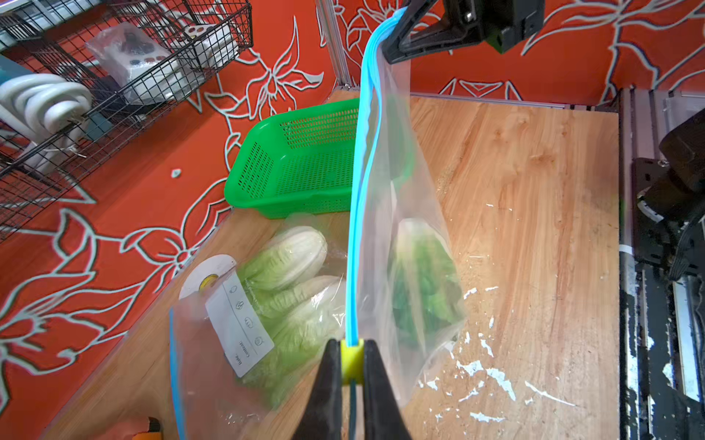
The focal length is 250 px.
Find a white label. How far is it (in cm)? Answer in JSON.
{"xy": [246, 341], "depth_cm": 30.7}
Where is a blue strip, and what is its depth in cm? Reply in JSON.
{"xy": [358, 197], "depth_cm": 9.7}
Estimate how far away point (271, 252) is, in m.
0.392
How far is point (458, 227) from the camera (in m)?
0.455
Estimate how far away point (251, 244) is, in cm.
54.5
